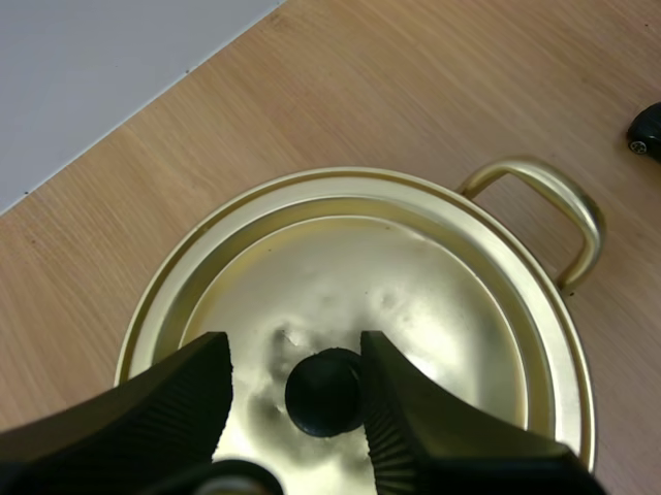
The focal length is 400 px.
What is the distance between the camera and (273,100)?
0.875ft

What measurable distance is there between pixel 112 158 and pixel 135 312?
156 millimetres

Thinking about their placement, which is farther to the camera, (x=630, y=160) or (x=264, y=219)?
(x=630, y=160)

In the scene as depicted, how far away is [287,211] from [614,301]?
0.572 ft

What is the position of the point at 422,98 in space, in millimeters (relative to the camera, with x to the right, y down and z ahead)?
(53, -93, 252)

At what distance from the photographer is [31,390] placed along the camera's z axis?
0.781 ft

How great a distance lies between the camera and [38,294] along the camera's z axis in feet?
0.832

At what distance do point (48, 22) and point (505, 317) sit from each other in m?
0.391

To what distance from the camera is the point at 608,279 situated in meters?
0.209

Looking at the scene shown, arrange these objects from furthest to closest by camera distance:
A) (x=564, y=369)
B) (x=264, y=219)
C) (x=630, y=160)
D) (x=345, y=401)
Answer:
(x=630, y=160), (x=264, y=219), (x=564, y=369), (x=345, y=401)

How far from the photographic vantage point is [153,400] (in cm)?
7.8

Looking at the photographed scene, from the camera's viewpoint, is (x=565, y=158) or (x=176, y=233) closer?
(x=565, y=158)

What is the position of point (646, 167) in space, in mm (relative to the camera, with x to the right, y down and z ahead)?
(172, -44, 221)

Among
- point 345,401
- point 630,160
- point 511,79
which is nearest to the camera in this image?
point 345,401

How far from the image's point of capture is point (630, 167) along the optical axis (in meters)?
0.223

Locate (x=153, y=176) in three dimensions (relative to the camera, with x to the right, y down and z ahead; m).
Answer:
(-0.122, -0.046, 0.264)

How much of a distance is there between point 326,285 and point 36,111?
0.908 ft

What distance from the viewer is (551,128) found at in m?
0.235

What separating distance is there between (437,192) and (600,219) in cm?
5.6

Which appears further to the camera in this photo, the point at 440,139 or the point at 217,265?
the point at 440,139

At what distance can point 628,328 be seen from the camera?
0.664 ft

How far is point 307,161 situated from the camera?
0.827ft

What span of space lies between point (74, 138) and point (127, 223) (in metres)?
0.077
